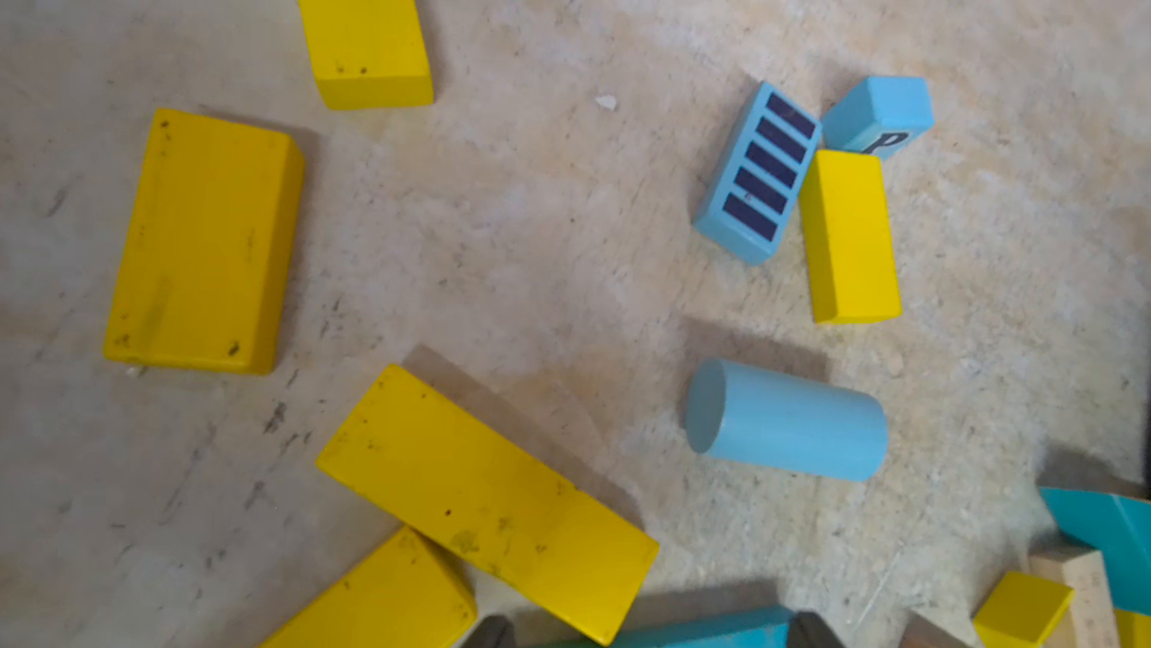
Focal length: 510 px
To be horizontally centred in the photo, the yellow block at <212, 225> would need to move right.
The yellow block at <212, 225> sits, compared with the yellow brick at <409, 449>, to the left in the photo.
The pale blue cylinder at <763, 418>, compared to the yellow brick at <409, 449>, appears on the right side in the image.
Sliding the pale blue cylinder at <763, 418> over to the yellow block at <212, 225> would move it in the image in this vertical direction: up.
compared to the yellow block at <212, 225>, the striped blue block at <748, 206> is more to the right in this shot.
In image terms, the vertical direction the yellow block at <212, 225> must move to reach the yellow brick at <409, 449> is down.
